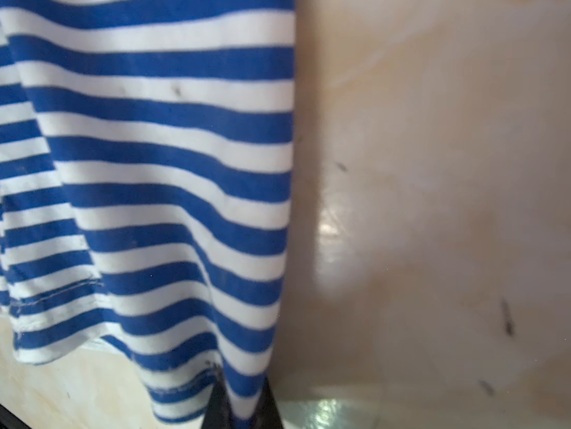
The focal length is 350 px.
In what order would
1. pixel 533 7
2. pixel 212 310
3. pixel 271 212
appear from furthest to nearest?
1. pixel 212 310
2. pixel 271 212
3. pixel 533 7

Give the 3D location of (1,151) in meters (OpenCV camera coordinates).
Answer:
(-0.076, -0.015, 0.084)

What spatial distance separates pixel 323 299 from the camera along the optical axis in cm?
7.9

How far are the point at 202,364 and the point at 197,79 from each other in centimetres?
7.1

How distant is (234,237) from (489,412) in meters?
0.056

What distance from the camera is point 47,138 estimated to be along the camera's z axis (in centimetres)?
7.0

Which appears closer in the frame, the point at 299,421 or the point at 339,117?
the point at 339,117

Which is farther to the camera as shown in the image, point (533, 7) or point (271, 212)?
point (271, 212)

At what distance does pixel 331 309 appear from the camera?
7.9cm

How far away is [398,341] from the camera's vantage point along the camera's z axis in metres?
0.075

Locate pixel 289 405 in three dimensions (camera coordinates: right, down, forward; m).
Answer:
(0.000, 0.046, 0.096)

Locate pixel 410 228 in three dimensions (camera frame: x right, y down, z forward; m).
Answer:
(0.021, 0.002, 0.065)

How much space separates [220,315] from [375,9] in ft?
0.213

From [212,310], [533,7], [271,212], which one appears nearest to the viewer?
[533,7]

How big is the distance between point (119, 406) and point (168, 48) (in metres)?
0.139

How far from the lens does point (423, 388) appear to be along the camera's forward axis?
0.250ft

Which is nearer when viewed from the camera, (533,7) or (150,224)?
(533,7)

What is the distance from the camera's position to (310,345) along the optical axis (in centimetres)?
8.5

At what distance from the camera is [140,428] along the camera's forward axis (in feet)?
0.460

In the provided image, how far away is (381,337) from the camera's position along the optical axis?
0.249 feet

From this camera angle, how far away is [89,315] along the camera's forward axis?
10.6cm

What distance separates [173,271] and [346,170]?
50 mm

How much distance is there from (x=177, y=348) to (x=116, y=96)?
0.062 metres
